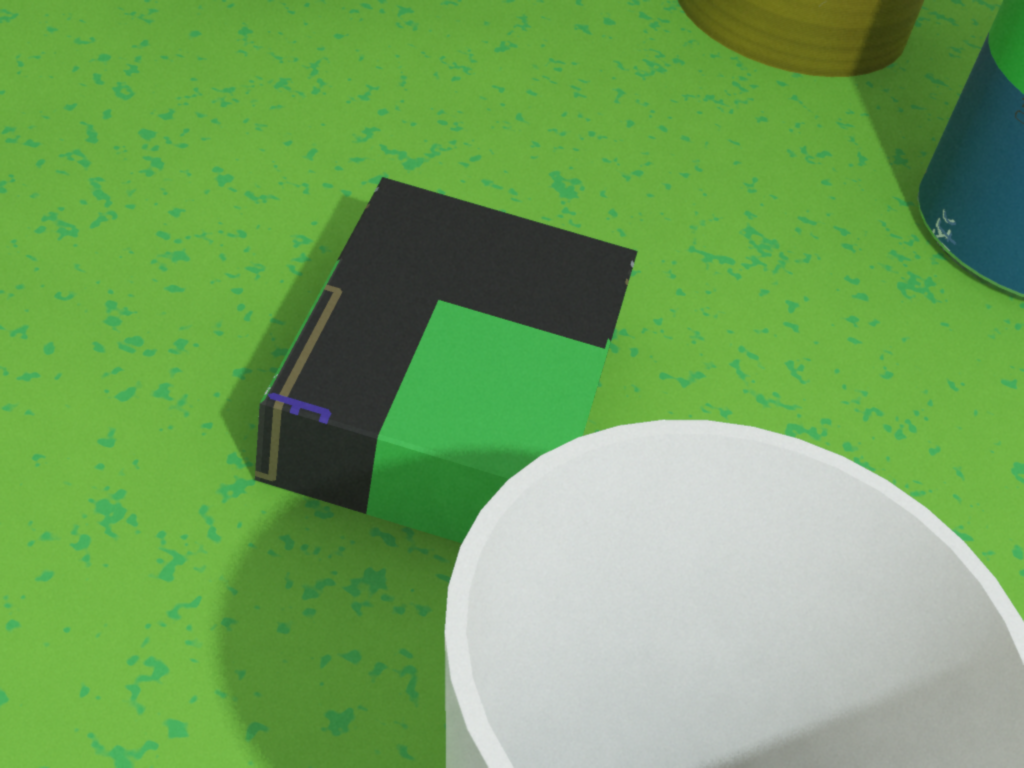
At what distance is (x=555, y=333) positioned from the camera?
0.36 metres

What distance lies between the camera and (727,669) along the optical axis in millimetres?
272

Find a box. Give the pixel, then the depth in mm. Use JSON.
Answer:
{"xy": [440, 360], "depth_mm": 343}

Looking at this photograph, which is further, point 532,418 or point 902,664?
point 532,418

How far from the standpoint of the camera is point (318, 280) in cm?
39.6

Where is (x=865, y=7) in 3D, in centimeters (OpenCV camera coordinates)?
(11.9, -12.6, 49.5)

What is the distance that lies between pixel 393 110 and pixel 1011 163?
18.4 cm

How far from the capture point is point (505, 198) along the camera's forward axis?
435 millimetres

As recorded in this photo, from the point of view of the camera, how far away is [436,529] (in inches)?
13.35

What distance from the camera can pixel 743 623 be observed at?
0.27 metres

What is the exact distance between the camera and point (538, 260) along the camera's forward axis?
374 millimetres

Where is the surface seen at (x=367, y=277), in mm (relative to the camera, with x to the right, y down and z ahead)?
(-35, -26, 359)

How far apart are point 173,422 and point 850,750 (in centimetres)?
17.8

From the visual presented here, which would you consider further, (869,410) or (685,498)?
(869,410)

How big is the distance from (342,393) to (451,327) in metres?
0.04

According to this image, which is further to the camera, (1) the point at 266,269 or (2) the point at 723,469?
(1) the point at 266,269

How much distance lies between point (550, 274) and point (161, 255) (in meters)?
0.11

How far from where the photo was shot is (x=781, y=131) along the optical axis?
48.4 centimetres
